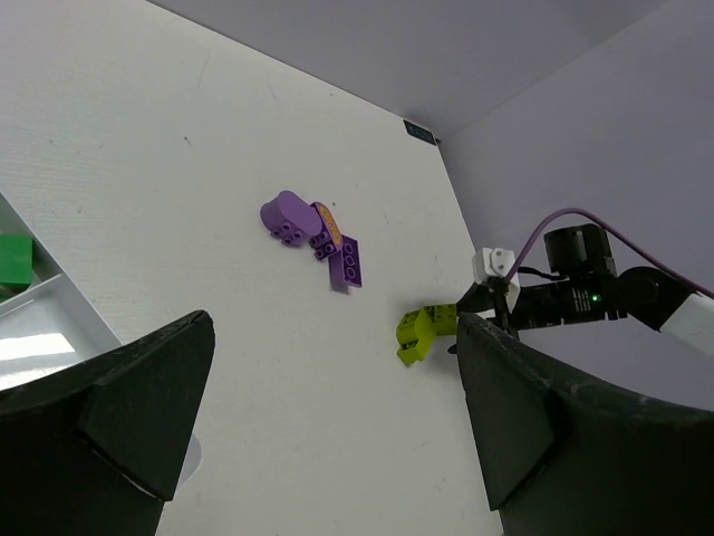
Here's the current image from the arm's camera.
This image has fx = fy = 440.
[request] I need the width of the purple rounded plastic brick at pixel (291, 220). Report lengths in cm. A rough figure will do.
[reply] 5cm.
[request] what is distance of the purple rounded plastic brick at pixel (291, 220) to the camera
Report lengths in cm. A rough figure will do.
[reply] 47cm.
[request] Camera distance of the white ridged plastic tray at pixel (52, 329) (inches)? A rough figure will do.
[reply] 12in.
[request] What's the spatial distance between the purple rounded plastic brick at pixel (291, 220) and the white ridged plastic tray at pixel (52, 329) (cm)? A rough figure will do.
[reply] 24cm.
